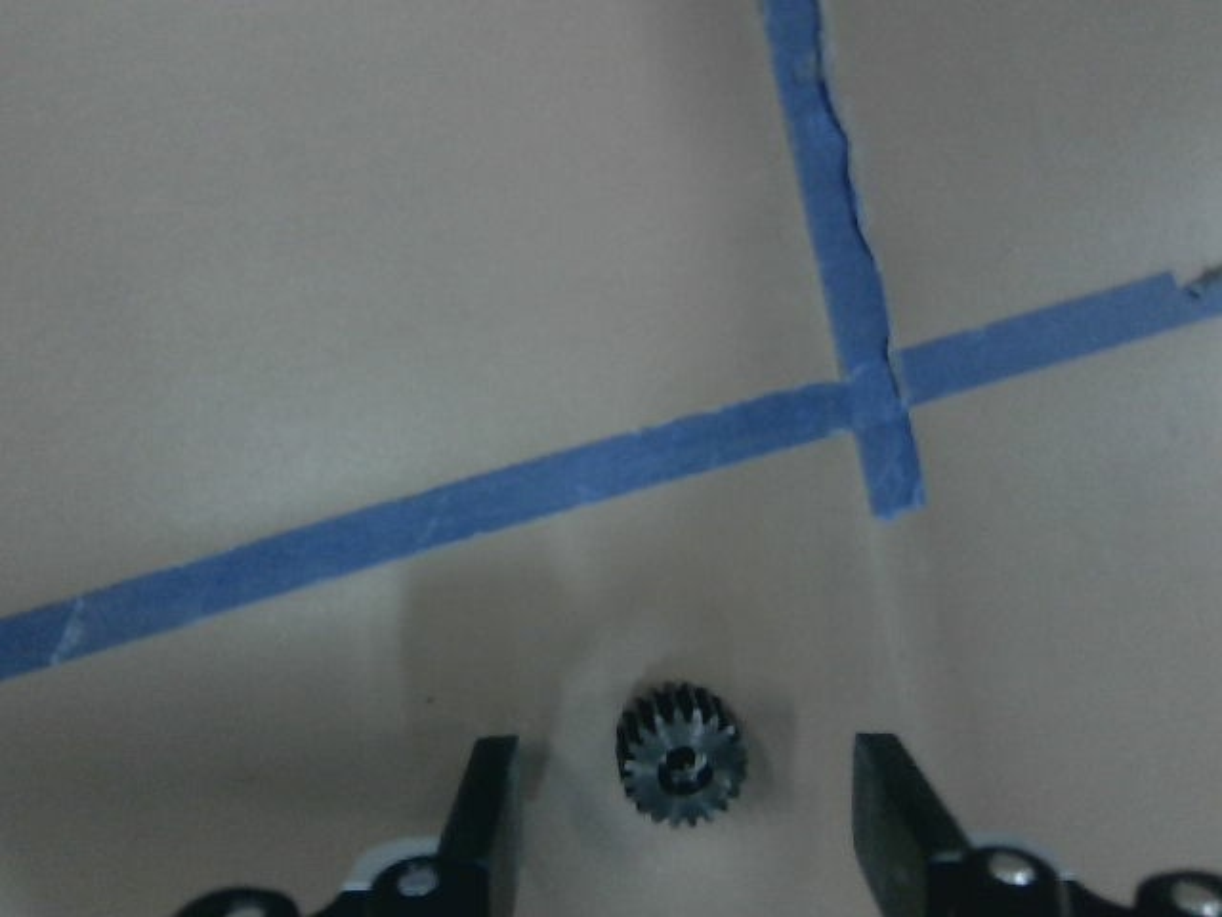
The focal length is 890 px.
the tiny black toothed bearing gear at (680, 753) - width: 2.2 centimetres
depth of the tiny black toothed bearing gear at (680, 753): 15.3 centimetres
